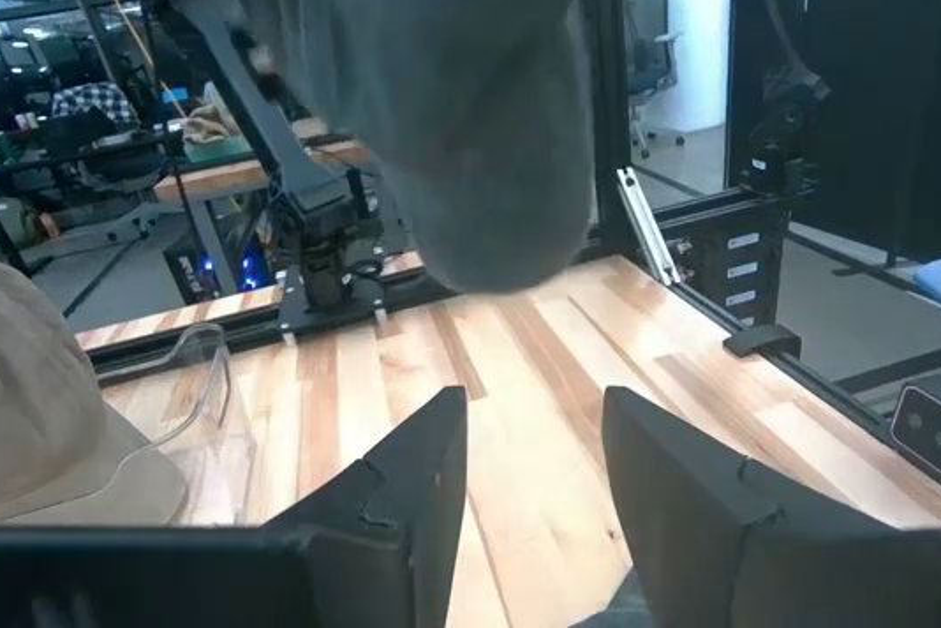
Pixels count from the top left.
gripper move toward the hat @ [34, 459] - left by 30 centimetres, down by 15 centimetres, forward by 21 centimetres
